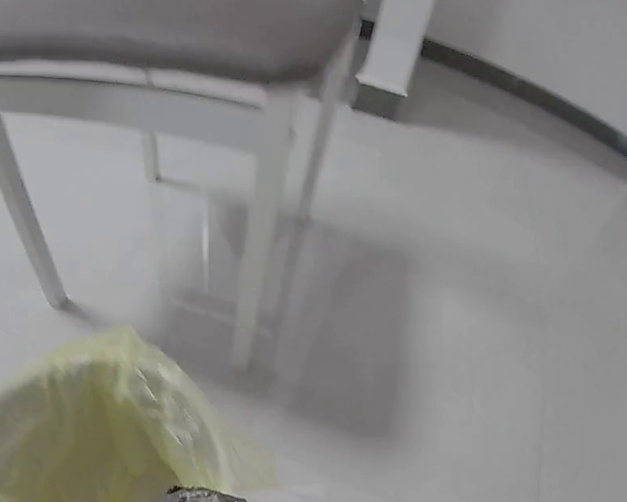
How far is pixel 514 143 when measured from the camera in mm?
1445

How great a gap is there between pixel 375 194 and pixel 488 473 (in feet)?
2.093

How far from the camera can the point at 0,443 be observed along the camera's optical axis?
0.255 metres

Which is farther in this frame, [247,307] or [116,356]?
[247,307]

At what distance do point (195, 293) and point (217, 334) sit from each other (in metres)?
0.092

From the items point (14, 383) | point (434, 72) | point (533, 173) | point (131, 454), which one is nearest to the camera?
point (14, 383)

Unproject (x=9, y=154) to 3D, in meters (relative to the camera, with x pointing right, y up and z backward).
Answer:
(-0.352, 0.140, -0.433)

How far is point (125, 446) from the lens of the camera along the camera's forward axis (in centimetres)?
33.8

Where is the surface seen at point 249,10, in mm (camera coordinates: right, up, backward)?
(-48, 222, -376)

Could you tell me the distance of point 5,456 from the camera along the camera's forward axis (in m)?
0.253

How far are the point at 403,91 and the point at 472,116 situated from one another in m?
0.406

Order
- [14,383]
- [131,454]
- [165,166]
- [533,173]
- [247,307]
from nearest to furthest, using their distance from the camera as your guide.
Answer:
[14,383]
[131,454]
[247,307]
[165,166]
[533,173]

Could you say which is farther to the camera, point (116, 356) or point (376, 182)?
point (376, 182)

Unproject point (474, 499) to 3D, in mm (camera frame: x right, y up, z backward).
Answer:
(257, -343, -538)

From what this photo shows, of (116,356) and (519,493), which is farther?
(519,493)

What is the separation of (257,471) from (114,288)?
0.478 metres

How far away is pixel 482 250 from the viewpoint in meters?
0.955

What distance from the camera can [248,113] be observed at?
345 mm

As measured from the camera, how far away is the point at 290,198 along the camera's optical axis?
93.8cm

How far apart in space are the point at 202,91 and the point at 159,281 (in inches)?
17.02

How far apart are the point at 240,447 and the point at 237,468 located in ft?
0.086

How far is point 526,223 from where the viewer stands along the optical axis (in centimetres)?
109.9

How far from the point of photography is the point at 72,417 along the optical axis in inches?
12.08
